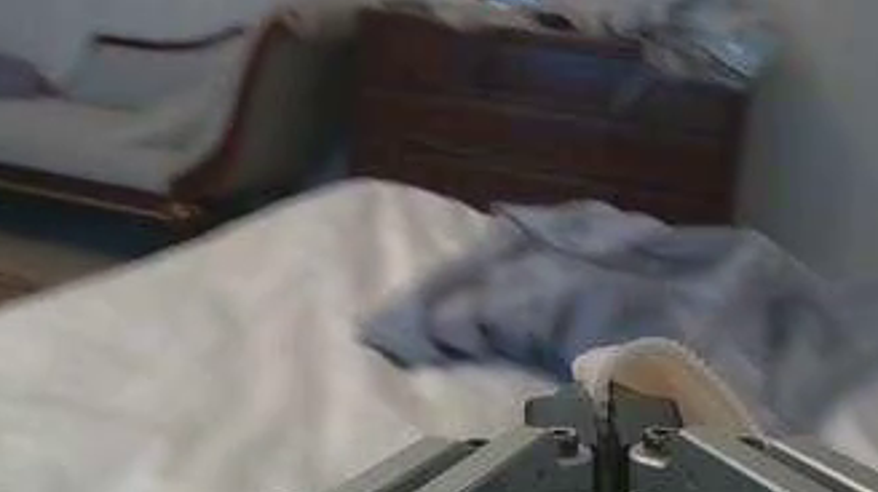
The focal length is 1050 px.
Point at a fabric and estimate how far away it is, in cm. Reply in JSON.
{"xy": [568, 279], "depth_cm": 92.4}
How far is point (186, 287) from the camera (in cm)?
103.0
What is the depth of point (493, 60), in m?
3.023
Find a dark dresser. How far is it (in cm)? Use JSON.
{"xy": [475, 113], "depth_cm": 305.7}
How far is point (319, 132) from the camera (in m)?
3.444
